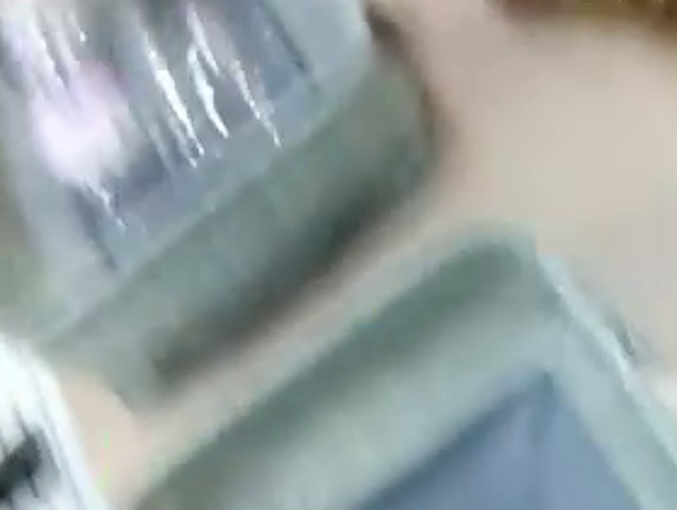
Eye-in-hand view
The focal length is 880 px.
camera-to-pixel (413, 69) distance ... 0.46 meters
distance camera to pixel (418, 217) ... 0.43 meters
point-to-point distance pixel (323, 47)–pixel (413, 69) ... 0.05 meters
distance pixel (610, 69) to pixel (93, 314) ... 0.27 meters
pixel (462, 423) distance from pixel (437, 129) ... 0.15 meters
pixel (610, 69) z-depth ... 0.41 meters
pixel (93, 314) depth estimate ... 0.37 meters
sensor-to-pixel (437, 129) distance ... 0.44 meters
